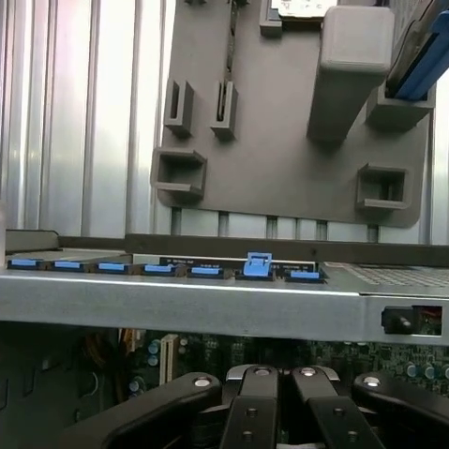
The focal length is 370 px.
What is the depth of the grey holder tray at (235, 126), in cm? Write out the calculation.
Actual span ≈ 20.5 cm
Opposite edges: (167, 97), (428, 130)
Span in the image = sqrt((428 - 167)^2 + (130 - 97)^2) = 263 px
Depth = focal length * actual span / span in the image = 370 * 20.5 / 263 = 28.8 cm
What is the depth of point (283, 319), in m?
0.128
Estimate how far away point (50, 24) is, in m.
0.322
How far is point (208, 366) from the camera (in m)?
0.283
